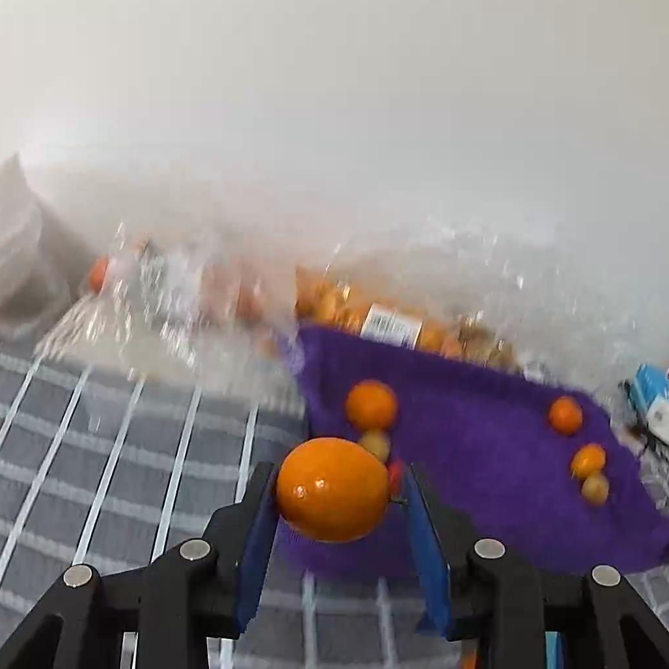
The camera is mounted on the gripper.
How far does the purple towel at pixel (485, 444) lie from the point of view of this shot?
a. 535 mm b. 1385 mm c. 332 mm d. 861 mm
c
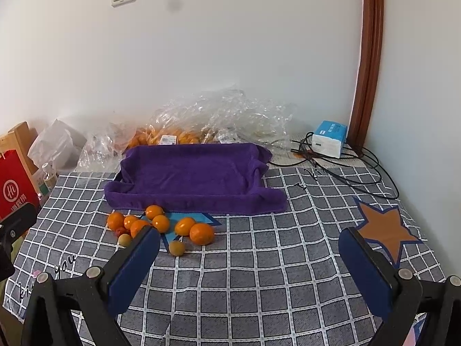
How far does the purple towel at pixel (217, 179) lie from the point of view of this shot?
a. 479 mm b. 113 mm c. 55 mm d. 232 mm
a
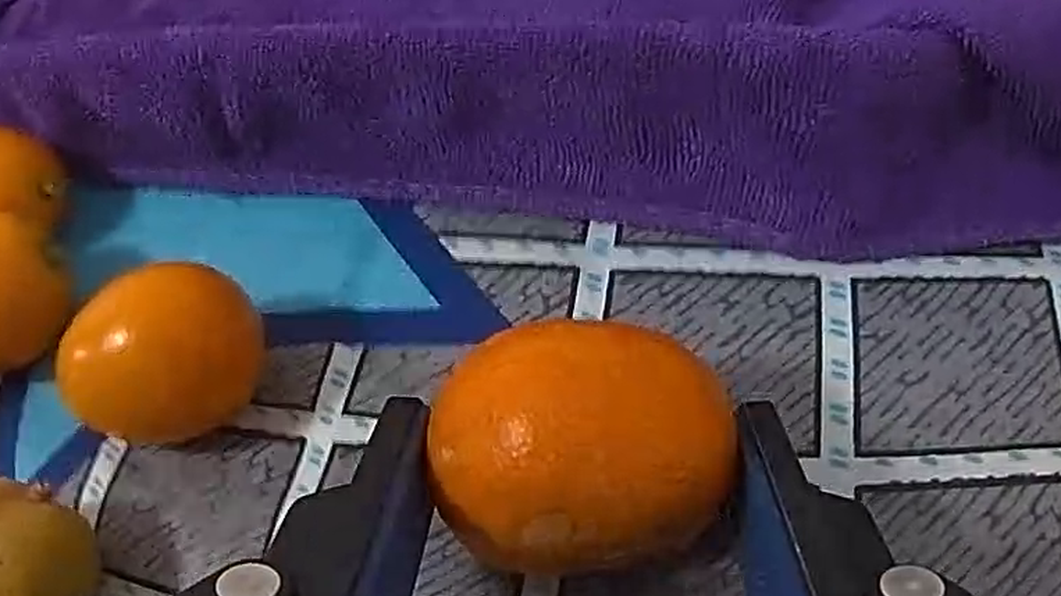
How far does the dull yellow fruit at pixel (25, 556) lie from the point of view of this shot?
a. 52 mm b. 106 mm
b
